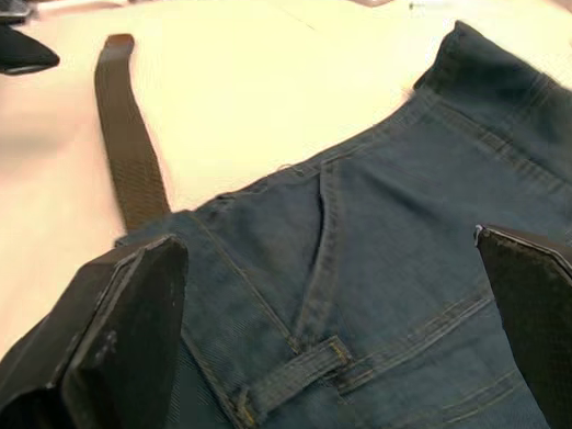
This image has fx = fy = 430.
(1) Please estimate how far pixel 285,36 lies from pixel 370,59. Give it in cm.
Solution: 10.8 cm or so.
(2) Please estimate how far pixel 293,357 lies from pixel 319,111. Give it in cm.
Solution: 20.6 cm or so.
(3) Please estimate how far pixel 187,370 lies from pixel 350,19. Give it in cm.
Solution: 42.7 cm or so.
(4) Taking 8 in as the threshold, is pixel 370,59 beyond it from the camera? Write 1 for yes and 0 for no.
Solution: 1
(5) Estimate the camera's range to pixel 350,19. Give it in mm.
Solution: Looks like 475 mm.
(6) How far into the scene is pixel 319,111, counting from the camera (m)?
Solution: Roughly 0.326 m from the viewpoint.
